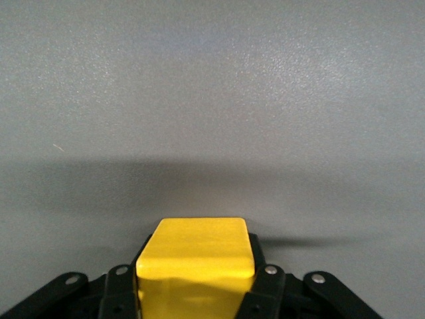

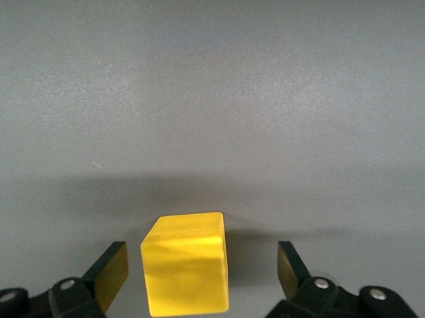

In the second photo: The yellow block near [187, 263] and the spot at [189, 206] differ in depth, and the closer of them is the yellow block near [187, 263].
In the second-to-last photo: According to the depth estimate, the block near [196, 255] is 4.4 inches from the camera.
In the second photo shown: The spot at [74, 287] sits 4.2 inches from the camera.
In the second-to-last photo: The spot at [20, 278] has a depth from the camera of 6.3 inches.
